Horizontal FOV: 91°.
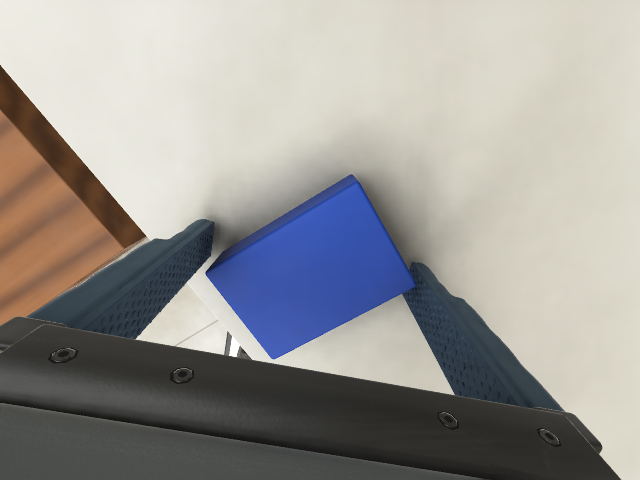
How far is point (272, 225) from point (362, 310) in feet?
0.239

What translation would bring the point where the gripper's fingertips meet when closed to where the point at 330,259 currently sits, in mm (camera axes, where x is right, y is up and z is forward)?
(11, 1, -33)

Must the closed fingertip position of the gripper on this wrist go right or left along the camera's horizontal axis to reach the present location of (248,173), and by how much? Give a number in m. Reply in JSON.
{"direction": "left", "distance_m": 0.039}

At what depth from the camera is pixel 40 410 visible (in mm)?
54

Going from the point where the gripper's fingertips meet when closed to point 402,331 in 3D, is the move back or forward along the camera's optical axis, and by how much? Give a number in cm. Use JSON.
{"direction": "forward", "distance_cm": 2.2}

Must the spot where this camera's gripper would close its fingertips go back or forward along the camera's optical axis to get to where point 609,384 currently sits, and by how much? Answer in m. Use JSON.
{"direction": "forward", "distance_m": 0.036}

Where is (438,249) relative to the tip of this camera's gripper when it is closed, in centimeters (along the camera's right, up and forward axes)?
(8.4, 0.6, 0.2)

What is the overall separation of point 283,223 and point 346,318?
0.067 m

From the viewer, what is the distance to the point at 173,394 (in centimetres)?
6.2

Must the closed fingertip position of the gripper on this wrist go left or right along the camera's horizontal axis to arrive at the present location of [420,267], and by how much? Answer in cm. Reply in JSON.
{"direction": "right", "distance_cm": 6.9}

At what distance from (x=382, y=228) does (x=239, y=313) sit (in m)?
0.096

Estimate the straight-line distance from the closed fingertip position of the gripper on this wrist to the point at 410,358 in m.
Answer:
0.110

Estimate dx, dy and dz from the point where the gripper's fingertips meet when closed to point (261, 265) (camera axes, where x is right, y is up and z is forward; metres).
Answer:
(-0.027, -0.002, -0.032)

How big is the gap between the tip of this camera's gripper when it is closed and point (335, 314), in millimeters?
41

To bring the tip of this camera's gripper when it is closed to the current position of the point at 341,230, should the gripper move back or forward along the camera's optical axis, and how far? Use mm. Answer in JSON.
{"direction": "back", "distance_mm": 38}

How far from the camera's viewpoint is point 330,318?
0.186 meters

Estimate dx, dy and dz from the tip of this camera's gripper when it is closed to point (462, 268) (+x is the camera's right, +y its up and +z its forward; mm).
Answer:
(102, -7, 6)

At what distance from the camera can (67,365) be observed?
2.46 inches

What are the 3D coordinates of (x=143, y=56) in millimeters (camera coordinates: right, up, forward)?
(-98, 101, 175)

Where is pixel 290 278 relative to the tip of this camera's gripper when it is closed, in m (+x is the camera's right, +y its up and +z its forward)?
(-0.011, -0.010, -0.029)
